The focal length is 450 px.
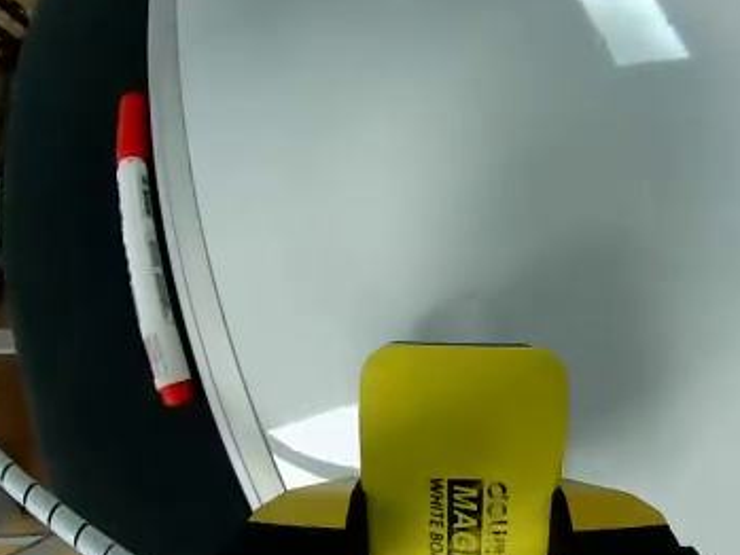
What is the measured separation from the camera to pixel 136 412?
17.0 centimetres

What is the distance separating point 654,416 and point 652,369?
1.9 cm

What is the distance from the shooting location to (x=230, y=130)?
17.8 cm

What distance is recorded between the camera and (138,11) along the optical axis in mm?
202

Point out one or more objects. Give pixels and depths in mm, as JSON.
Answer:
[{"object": "eraser", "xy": [463, 515], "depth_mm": 86}]

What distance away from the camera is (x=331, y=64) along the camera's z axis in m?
0.175

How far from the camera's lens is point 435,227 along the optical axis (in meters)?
0.160

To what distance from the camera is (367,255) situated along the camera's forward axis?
0.162 m

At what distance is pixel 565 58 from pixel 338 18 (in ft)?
0.335

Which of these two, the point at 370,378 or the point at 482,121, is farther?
the point at 482,121

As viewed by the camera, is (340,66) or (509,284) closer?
(509,284)

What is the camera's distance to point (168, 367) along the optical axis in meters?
0.165

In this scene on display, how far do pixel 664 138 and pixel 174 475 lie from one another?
0.252 m

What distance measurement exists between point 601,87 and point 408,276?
0.115 m

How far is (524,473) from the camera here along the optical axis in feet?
0.282

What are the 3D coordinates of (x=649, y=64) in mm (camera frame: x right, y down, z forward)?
(121, -100, 156)

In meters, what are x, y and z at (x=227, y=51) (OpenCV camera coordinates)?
(-0.071, -0.104, 0.185)

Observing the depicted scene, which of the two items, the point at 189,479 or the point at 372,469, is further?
the point at 189,479
